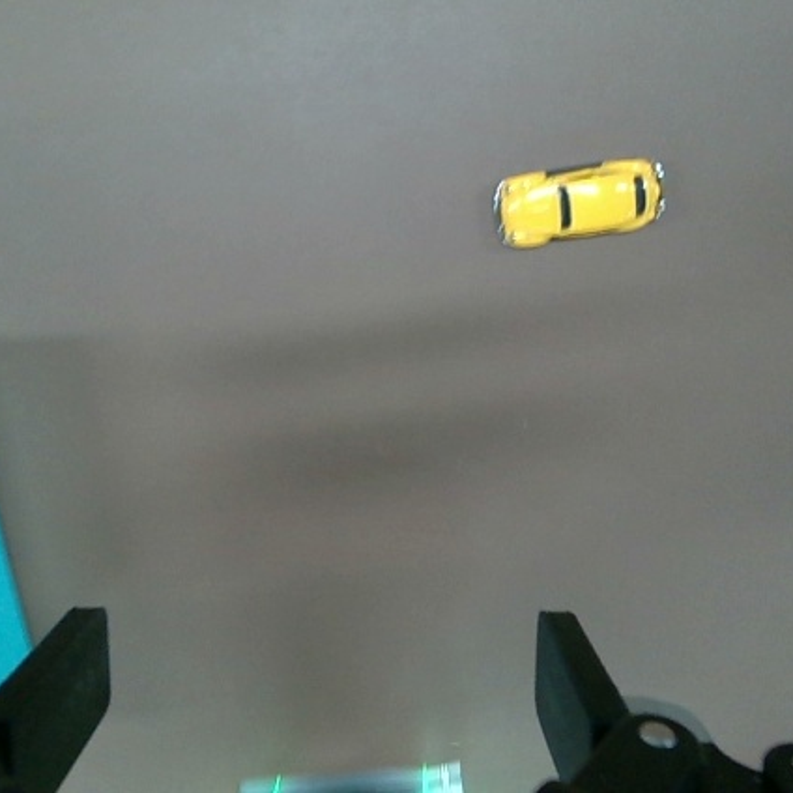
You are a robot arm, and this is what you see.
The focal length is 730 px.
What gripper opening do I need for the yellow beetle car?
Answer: 0.047 m
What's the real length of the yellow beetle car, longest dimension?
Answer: 0.109 m
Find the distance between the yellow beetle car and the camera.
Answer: 0.469 m
